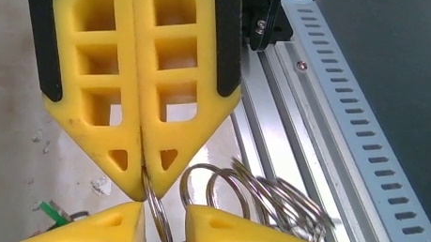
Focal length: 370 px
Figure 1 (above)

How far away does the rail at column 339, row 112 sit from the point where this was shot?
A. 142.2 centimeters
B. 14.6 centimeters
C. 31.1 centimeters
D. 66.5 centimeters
C
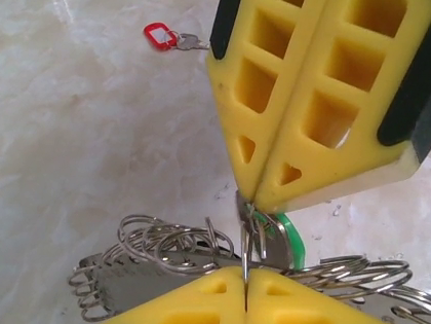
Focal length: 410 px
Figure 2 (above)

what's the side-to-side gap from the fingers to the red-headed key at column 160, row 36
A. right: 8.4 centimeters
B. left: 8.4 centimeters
B
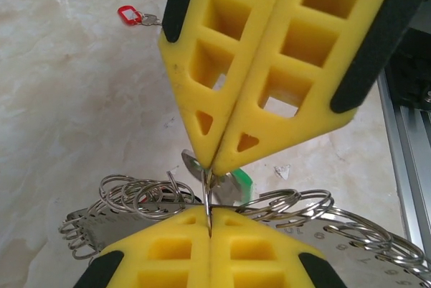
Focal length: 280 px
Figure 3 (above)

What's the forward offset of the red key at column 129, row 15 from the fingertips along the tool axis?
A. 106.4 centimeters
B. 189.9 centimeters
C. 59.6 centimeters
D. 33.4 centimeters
D
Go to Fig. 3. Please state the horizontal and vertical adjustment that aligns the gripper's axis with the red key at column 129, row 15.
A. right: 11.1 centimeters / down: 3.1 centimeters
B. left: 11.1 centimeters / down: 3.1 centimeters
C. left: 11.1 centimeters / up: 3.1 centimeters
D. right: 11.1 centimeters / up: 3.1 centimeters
C
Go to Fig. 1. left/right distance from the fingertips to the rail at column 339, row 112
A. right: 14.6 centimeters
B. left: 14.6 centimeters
A
